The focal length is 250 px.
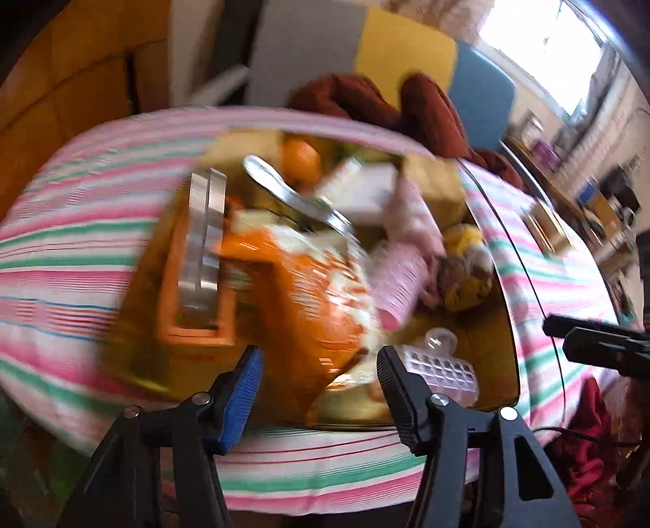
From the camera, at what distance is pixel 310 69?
0.65 m

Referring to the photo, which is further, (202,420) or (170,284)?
(170,284)

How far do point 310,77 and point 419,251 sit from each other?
34.40 inches

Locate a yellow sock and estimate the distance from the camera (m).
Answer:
[467, 268], 0.167 m

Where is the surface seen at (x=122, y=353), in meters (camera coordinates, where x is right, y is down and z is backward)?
(-0.120, 0.043, -0.111)

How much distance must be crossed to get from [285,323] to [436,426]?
7.9cm

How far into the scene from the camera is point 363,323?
4.73 inches

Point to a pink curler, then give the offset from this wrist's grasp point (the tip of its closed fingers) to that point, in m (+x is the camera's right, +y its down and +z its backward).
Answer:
(441,374), offset (0.077, 0.023, -0.006)

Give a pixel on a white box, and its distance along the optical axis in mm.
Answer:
[362, 191], 221 mm

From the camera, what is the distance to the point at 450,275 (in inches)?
6.92

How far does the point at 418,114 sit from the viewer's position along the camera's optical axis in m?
0.38

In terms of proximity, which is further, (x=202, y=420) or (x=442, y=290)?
(x=442, y=290)

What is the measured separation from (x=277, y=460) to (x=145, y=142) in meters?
0.45

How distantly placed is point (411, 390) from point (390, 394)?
1.4 centimetres

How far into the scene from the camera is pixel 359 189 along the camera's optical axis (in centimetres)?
22.2

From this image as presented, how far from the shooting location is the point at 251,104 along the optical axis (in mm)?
737

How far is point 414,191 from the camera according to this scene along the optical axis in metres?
0.20

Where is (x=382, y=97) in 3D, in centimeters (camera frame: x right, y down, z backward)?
(15.1, -45.2, -47.0)

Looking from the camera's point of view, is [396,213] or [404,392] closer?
[404,392]

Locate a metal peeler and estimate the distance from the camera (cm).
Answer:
[293,195], 17.6 cm

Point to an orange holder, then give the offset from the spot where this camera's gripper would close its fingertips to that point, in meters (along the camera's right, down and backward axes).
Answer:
[226, 317], offset (-0.054, -0.015, -0.007)

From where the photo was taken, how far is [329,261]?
12.7cm

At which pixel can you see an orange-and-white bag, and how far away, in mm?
(309,284), 117 mm
